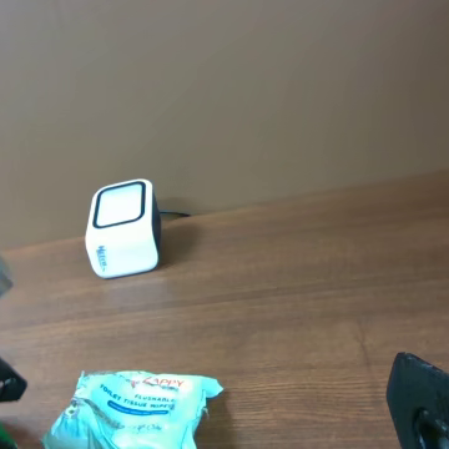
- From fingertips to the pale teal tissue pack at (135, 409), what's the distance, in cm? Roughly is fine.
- approximately 22 cm
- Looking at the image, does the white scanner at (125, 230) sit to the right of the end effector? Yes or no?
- no
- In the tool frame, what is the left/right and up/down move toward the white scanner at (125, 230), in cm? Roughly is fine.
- 9 cm to the left; 15 cm down
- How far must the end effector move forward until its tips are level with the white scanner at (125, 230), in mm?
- approximately 386 mm
